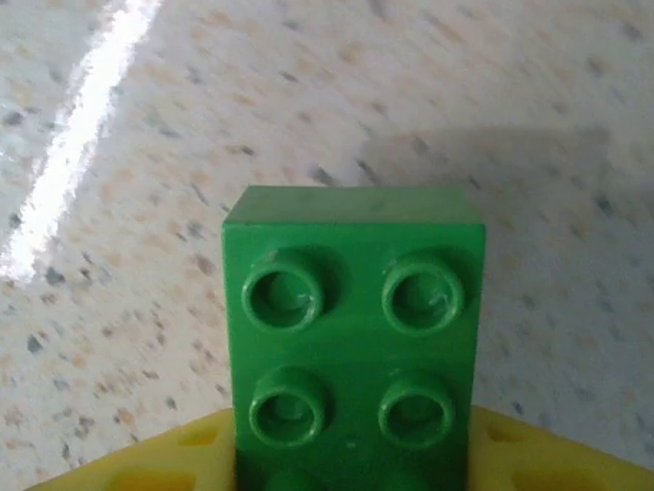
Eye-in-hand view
camera-nearest of the spot at pixel x=422, y=425 and the spot at pixel x=648, y=307 = the spot at pixel x=422, y=425
the spot at pixel x=584, y=381 vs the spot at pixel x=254, y=484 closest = the spot at pixel x=254, y=484
d(the spot at pixel x=584, y=381, the held green brick at x=353, y=368) = 0.068 meters
